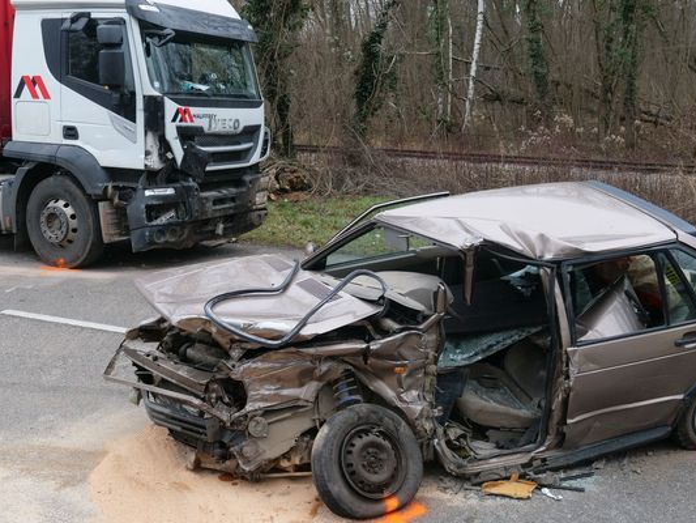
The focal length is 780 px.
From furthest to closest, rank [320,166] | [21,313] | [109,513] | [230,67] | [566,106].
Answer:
[566,106]
[320,166]
[230,67]
[21,313]
[109,513]

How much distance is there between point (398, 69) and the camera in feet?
63.2

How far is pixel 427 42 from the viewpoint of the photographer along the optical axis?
23.9 meters

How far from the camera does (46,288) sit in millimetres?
8432

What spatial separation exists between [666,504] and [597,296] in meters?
1.15

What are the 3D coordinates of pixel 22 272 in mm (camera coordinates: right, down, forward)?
(-3840, 131, 9159)

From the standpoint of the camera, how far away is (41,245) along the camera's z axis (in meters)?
9.56

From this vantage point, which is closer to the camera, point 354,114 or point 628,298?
point 628,298

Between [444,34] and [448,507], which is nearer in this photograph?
[448,507]

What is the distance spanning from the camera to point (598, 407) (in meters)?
4.10

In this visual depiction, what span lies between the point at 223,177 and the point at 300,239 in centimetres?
185

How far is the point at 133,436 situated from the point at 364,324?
1709mm

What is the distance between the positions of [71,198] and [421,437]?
6713mm

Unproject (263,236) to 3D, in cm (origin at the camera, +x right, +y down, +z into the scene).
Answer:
(-125, -38, 1145)

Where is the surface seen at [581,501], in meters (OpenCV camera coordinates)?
(1.20, 1.23, 3.98)

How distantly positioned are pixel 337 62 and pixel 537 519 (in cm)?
1403

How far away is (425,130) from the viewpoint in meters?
19.2

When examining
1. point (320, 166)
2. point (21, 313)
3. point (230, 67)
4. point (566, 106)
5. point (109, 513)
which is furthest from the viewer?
point (566, 106)

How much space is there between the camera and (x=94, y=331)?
272 inches

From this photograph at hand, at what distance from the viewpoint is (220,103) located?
30.3 feet

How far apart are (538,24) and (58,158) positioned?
57.9 feet

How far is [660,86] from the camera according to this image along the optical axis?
21.2m

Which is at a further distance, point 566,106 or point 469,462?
point 566,106
